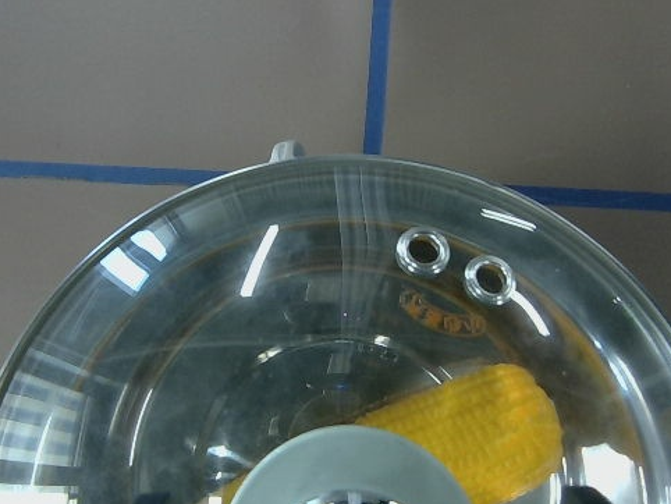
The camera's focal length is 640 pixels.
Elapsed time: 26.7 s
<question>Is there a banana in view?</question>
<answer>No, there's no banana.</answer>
<question>Tell me the distance from the viewpoint to the corn at column 478, row 426. Use meters.</question>
<answer>0.243</answer>
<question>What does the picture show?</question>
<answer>A round container with a clear glass lid, with a yellow ear of corn visible inside, on a grey surface marked with blue lines.</answer>
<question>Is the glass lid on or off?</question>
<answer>On</answer>
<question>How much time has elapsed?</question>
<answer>The elapsed time is 26.7 s.</answer>
